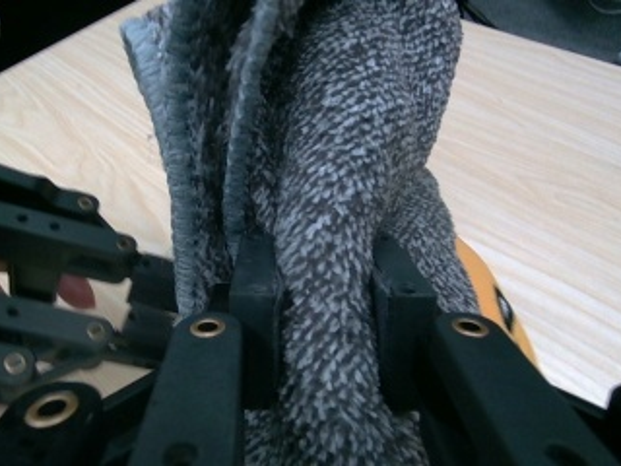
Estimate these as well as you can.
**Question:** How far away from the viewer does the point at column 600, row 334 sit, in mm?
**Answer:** 237

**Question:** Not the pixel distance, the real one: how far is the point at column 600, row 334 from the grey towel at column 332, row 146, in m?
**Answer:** 0.227

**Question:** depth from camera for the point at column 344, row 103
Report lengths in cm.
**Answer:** 8.2

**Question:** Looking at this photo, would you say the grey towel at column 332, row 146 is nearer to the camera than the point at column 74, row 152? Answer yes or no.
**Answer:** yes

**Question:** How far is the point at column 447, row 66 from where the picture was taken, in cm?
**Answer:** 9.5

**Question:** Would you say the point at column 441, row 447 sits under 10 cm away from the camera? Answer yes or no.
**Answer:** yes

